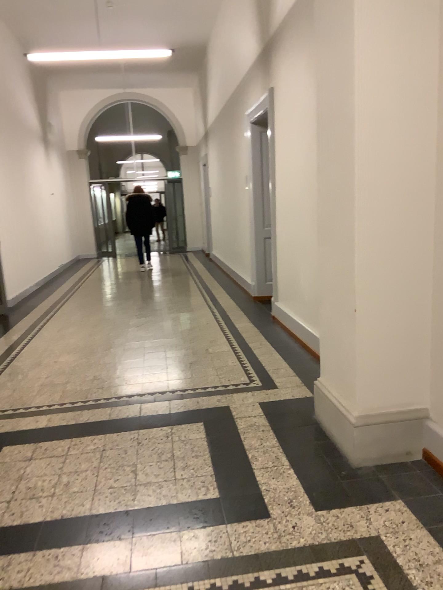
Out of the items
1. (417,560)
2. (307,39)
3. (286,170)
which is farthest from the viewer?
(286,170)

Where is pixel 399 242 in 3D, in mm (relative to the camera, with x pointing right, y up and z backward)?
(869, 227, -2377)

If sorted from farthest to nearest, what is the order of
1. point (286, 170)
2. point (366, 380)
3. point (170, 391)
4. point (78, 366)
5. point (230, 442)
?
point (286, 170) → point (78, 366) → point (170, 391) → point (230, 442) → point (366, 380)

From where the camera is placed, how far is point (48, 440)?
2979mm

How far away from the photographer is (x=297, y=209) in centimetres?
462

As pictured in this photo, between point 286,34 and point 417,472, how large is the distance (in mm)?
3865

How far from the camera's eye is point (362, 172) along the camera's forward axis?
2.28m

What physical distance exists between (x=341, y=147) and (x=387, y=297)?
79 centimetres

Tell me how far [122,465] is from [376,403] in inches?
54.5

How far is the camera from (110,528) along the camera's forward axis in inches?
84.0

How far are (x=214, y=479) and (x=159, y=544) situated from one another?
19.9 inches

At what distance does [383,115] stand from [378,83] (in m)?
0.14

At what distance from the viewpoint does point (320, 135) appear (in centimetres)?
261

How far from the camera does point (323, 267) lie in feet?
9.18

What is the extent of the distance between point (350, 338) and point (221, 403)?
1.23m

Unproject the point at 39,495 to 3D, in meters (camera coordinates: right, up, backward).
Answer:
(-0.89, -1.02, -2.40)

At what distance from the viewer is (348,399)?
2.58 metres

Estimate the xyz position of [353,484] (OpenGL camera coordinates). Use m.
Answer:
(0.64, -0.94, -2.35)

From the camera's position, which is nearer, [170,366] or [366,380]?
[366,380]

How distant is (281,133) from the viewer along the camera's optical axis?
4750mm

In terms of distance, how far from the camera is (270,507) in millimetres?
2205

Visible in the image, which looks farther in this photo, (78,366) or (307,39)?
(78,366)
